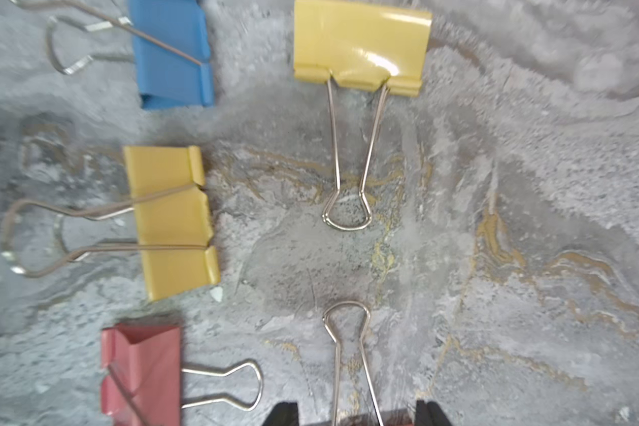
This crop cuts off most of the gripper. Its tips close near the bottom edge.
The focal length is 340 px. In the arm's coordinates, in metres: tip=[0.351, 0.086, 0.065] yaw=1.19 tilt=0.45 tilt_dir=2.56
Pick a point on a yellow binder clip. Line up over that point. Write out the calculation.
Yellow binder clip: at (167, 205)
Going straight down, the gripper lands at: (349, 345)
Error right in the image ≈ -0.068 m
Error up in the image ≈ 0.057 m
Image right, in the arm's axes = (cos(yaw), sin(yaw)) = (cos(1.19), sin(1.19)) = (0.372, 0.928)
Image up, in the arm's axes = (-sin(yaw), cos(yaw)) = (-0.928, 0.372)
Move = error right × image right + error up × image up = -0.068 × (0.372, 0.928) + 0.057 × (-0.928, 0.372) = (-0.078, -0.042) m
New position = tip + move = (0.351, 0.086) + (-0.078, -0.042) = (0.273, 0.044) m
Distance to move = √((-0.078)² + (-0.042)²) = 0.089 m
Lined up before the move (within 0.02 m)? 0.089 ≥ 0.02, so no
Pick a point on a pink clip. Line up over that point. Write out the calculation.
Pink clip: at (140, 351)
Going straight down, the gripper lands at: (349, 345)
Error right in the image ≈ -0.077 m
Error up in the image ≈ 0.008 m
Image right, in the arm's axes = (cos(yaw), sin(yaw)) = (cos(1.19), sin(1.19)) = (0.372, 0.928)
Image up, in the arm's axes = (-sin(yaw), cos(yaw)) = (-0.928, 0.372)
Move = error right × image right + error up × image up = -0.077 × (0.372, 0.928) + 0.008 × (-0.928, 0.372) = (-0.036, -0.068) m
New position = tip + move = (0.351, 0.086) + (-0.036, -0.068) = (0.315, 0.018) m
Distance to move = √((-0.036)² + (-0.068)²) = 0.077 m
Lined up before the move (within 0.02 m)? 0.077 ≥ 0.02, so no
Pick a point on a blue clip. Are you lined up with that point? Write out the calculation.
Blue clip: at (174, 82)
Going straight down, the gripper lands at: (349, 345)
Error right in the image ≈ -0.066 m
Error up in the image ≈ 0.098 m
Image right, in the arm's axes = (cos(yaw), sin(yaw)) = (cos(1.19), sin(1.19)) = (0.372, 0.928)
Image up, in the arm's axes = (-sin(yaw), cos(yaw)) = (-0.928, 0.372)
Move = error right × image right + error up × image up = -0.066 × (0.372, 0.928) + 0.098 × (-0.928, 0.372) = (-0.115, -0.025) m
New position = tip + move = (0.351, 0.086) + (-0.115, -0.025) = (0.236, 0.061) m
Distance to move = √((-0.115)² + (-0.025)²) = 0.118 m
Lined up (within 0.02 m)? 0.118 ≥ 0.02, so no
